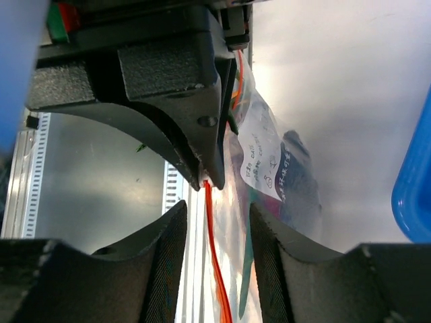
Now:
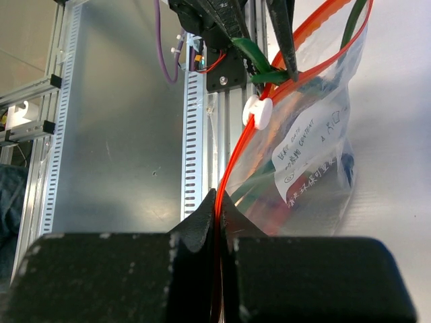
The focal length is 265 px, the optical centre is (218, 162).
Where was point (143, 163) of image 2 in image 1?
[127, 168]
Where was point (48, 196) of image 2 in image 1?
[32, 192]
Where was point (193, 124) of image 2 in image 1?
hidden
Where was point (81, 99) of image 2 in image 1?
hidden
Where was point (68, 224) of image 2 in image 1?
[53, 221]
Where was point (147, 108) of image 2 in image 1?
hidden
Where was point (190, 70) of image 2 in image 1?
hidden
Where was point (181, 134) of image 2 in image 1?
hidden
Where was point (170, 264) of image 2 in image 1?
on the gripper
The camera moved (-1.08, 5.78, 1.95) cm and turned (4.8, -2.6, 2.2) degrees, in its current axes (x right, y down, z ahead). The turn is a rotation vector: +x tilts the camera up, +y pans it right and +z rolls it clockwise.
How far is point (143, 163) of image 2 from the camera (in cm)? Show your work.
Match in image 1: (127, 168)
Lens distortion: small
Corrected for the turn = (127, 168) rotated by (-4.8, 2.6, -2.2) degrees = (140, 193)
Disparity in y = 193 − 163 = 30 px
Pixels from centre = 193 − 162 = 31 px
Depth = (focal length × move down − pixels from centre × move ahead) / disparity = (265 × 5.78 − 31 × 1.95) / 30 = (1531.7 − 60.45) / 30 = 1471.25 / 30 = 49.0 cm
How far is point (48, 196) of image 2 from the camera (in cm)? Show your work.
Match in image 1: (32, 192)
Lens distortion: small
Corrected for the turn = (32, 192) rotated by (-4.8, 2.6, -2.2) degrees = (49, 220)
Disparity in y = 220 − 196 = 24 px
Pixels from centre = 220 − 162 = 58 px
Depth = (focal length × move down − pixels from centre × move ahead) / disparity = (265 × 5.78 − 58 × 1.95) / 24 = (1531.7 − 113.1) / 24 = 1418.6 / 24 = 59.1 cm
